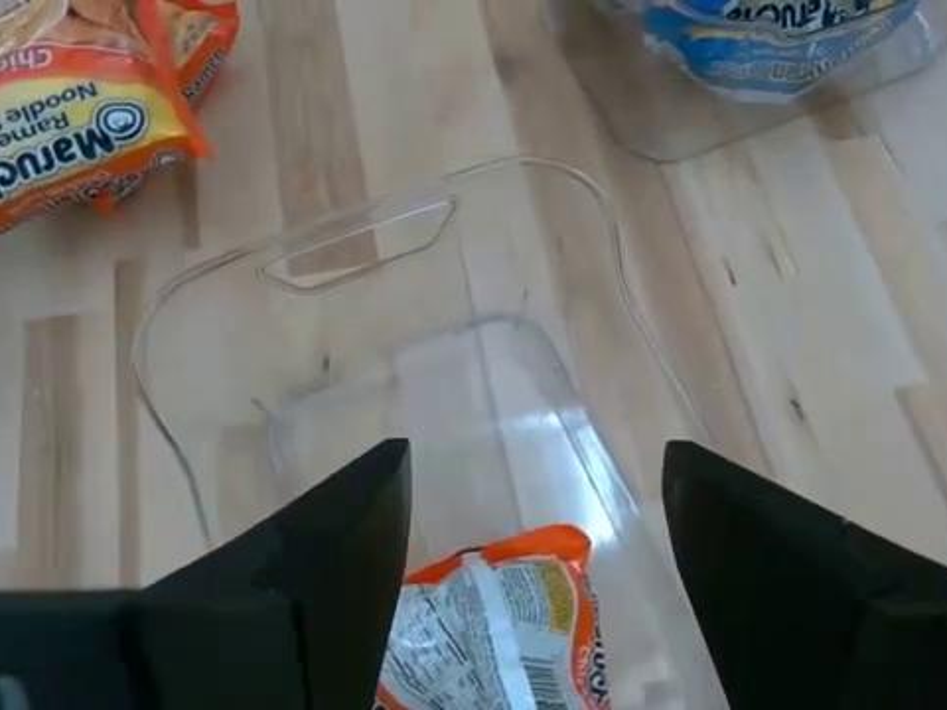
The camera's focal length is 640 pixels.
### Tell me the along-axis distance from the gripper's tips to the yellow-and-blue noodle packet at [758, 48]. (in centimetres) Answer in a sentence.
The along-axis distance from the fingertips to the yellow-and-blue noodle packet at [758, 48] works out to 26.8 centimetres.

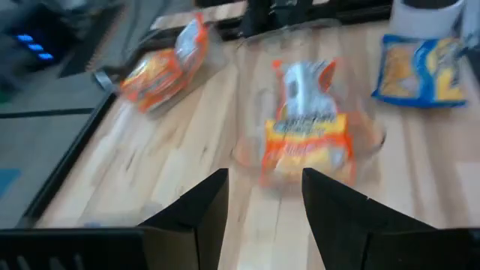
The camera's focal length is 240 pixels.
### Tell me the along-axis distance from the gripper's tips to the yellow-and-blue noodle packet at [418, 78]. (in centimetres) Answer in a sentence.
The along-axis distance from the fingertips to the yellow-and-blue noodle packet at [418, 78] works out to 27.7 centimetres.

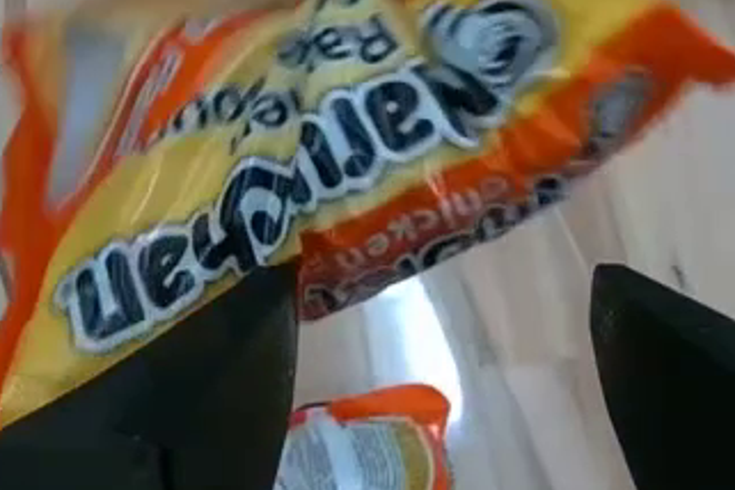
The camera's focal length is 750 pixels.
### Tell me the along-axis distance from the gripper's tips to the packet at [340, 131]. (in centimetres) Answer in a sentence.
The along-axis distance from the fingertips to the packet at [340, 131] works out to 0.7 centimetres.

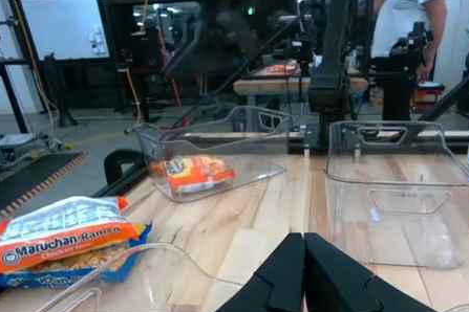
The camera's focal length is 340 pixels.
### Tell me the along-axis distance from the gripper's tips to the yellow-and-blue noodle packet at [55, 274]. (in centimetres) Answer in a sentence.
The along-axis distance from the fingertips to the yellow-and-blue noodle packet at [55, 274] works out to 21.2 centimetres.

